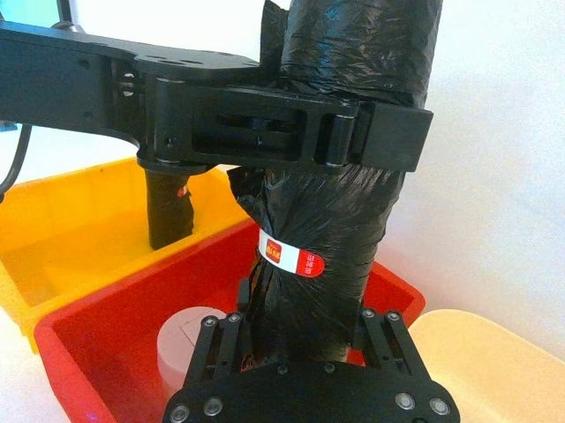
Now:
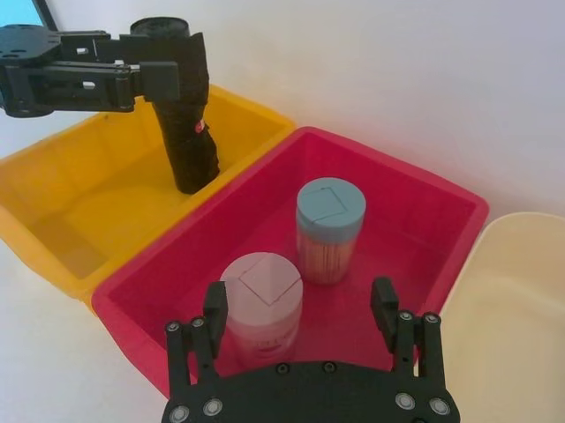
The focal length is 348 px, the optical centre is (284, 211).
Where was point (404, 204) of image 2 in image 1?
hidden
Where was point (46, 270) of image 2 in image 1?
[0, 294]
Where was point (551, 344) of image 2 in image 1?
out of view
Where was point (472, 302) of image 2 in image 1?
hidden
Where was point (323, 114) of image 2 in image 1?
hidden
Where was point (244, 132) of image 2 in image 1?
[222, 204]
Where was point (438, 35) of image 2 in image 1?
hidden
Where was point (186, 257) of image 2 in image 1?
[139, 305]
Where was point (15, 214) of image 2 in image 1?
out of view
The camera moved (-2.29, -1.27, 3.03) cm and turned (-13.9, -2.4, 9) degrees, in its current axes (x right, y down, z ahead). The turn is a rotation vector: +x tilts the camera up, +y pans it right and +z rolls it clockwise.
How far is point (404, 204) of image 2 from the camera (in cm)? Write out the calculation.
In image 1: hidden, so can't triangulate
Depth ~ 32.7 cm
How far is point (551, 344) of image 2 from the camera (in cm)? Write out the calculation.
In image 1: out of view, so can't triangulate
Depth ~ 26.4 cm
